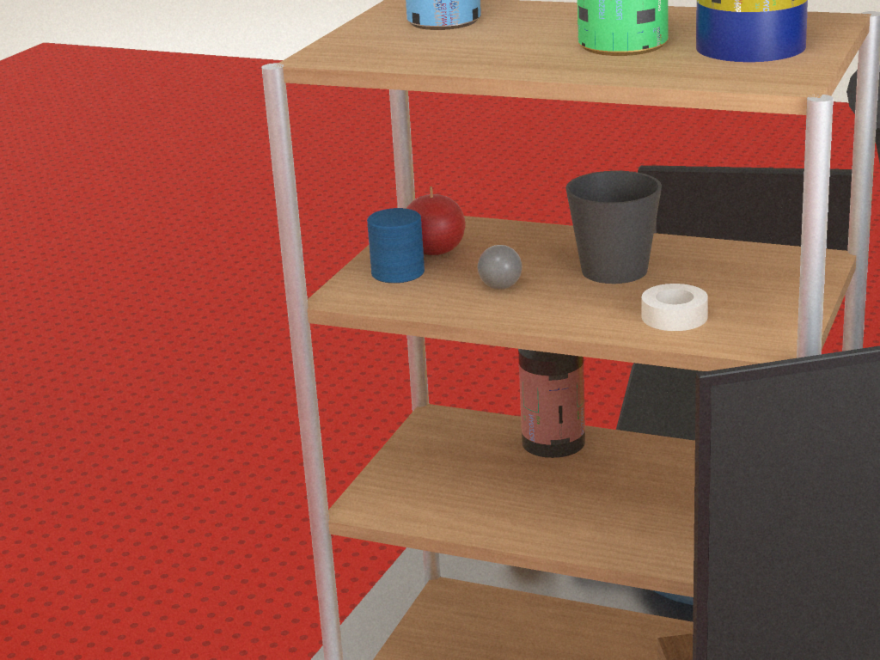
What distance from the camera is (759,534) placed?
1.24m

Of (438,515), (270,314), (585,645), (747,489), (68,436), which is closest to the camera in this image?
(747,489)

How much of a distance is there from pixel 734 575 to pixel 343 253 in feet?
12.31

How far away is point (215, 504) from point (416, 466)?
2.08 meters

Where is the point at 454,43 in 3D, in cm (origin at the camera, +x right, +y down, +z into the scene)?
(1.2, -24.4, 137.2)

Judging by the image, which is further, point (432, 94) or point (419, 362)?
point (432, 94)

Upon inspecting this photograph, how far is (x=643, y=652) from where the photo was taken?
1.67 meters

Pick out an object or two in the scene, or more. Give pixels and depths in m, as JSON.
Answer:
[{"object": "cup", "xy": [614, 226], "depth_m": 1.408}]

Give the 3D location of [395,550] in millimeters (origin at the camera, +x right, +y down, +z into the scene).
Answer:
(-94, 466, 3405)

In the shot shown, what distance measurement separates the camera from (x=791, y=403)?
1192 millimetres

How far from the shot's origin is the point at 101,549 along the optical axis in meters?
3.47

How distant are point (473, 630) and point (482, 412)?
0.772 ft

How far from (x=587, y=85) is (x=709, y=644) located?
1.468ft

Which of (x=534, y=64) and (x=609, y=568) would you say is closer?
(x=534, y=64)

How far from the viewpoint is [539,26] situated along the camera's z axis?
1408 millimetres

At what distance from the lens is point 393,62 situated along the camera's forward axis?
132.9cm

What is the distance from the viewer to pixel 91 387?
419.5 cm

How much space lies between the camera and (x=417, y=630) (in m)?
1.73
